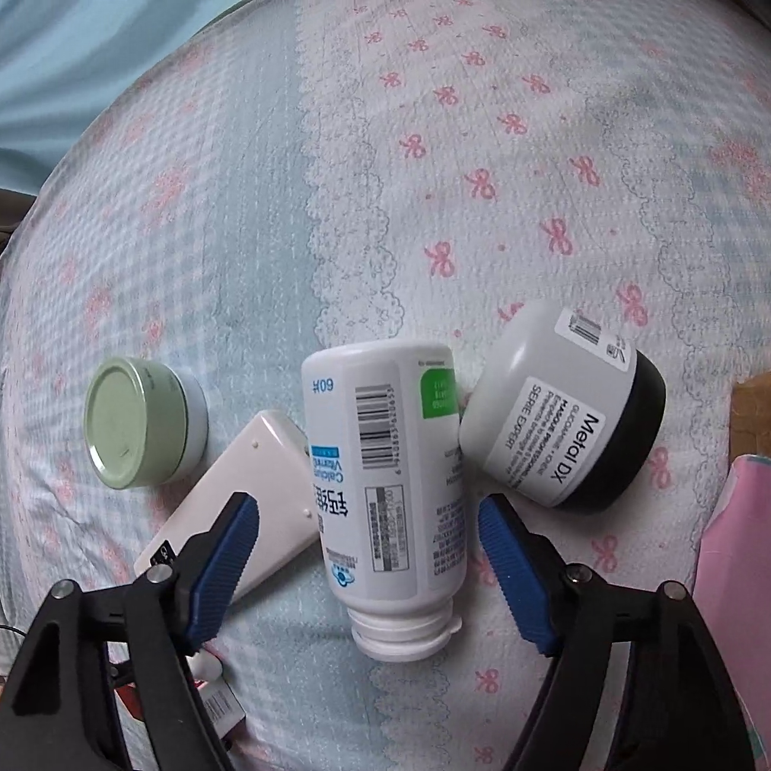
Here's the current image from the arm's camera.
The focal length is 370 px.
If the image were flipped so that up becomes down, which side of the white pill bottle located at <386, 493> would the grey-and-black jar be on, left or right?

Right.

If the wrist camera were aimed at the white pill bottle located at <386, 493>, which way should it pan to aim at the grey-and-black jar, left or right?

Right.

